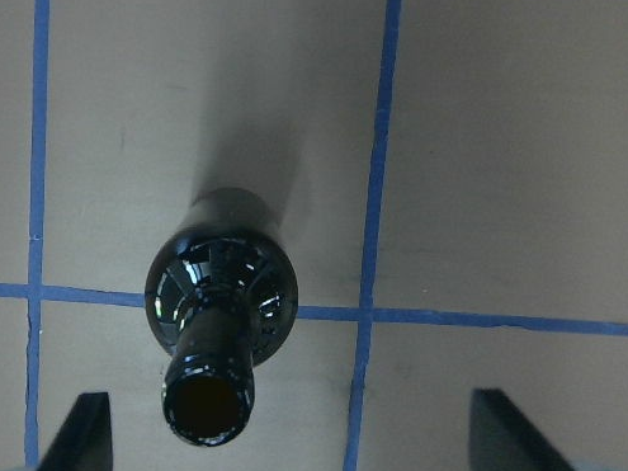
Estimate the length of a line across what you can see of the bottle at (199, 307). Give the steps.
True span ≈ 6.6 cm
Endpoints: (146, 282), (279, 345)
Span in pixels = √((279 − 146)² + (345 − 282)²) = 147 px
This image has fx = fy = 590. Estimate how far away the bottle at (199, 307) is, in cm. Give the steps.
Distance from the camera = focal length × true span ÷ span in pixels = 590 × 6.6 ÷ 147 = 26.5 cm
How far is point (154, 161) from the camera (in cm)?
41.3
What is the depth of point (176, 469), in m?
0.444
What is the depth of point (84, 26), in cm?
40.1
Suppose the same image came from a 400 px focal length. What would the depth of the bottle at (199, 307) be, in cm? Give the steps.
Distance from the camera = focal length × true span ÷ span in pixels = 400 × 6.6 ÷ 147 = 18.0 cm
